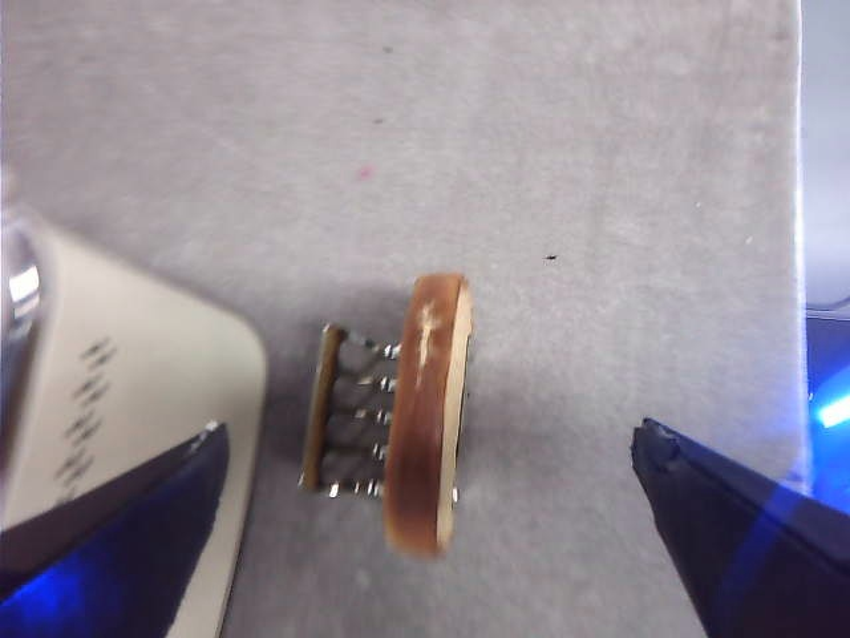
gripper approach distance the toaster at (120,399)	9.5cm.
the bread at (428,412) ahead of fingertips along the gripper's axis	6.0cm.
L/R offset from the gripper to the bread at (428,412)	Left 0.2cm.
